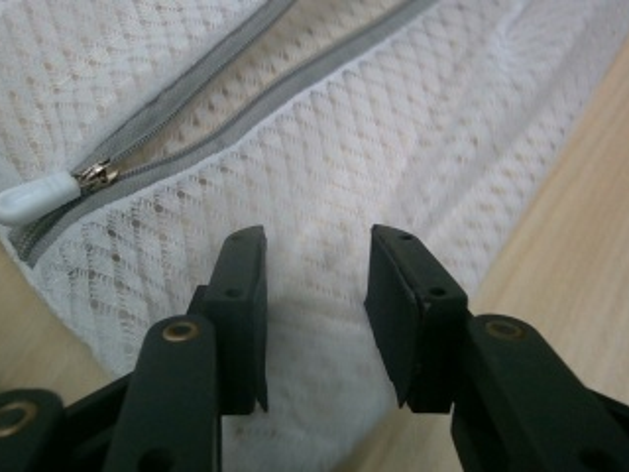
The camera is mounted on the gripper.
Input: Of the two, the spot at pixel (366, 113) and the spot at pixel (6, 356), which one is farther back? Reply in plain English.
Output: Farther: the spot at pixel (366, 113)
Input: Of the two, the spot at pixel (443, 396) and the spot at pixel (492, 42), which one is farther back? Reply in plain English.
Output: Farther: the spot at pixel (492, 42)
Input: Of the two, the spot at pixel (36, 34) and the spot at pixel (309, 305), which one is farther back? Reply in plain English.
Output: Farther: the spot at pixel (36, 34)
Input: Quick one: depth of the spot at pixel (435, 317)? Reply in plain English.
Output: Estimated at 72 mm.
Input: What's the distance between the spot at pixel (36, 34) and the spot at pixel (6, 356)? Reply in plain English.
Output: My estimate is 108 mm.
